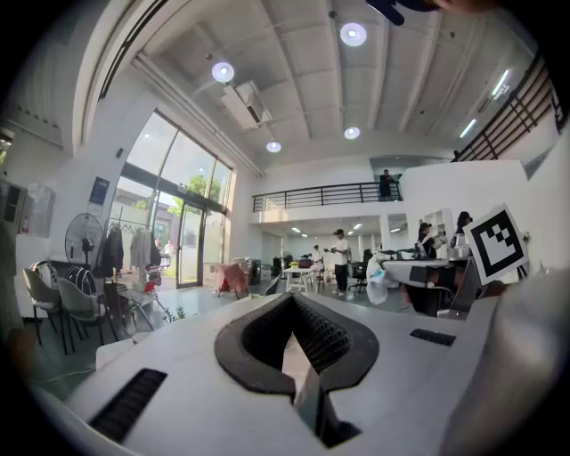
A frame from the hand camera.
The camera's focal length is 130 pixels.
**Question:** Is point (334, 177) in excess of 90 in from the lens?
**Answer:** yes

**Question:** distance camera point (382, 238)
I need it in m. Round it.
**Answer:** 4.19 m.

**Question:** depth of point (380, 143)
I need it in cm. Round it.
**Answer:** That's 436 cm.

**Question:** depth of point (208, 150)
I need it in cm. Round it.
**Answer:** Estimated at 376 cm.

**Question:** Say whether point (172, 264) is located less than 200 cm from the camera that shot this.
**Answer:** no

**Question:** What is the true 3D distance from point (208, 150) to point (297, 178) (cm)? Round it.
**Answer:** It's about 348 cm.

